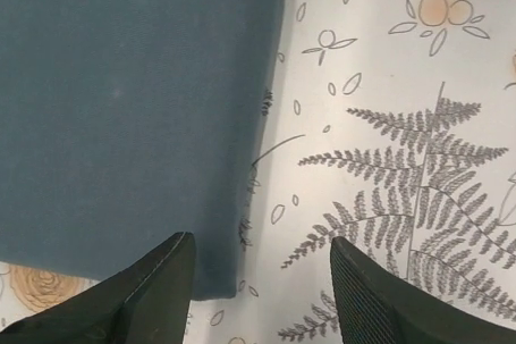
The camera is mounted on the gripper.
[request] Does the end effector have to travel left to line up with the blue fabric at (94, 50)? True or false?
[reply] True
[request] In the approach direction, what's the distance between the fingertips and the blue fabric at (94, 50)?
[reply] 0.079 metres
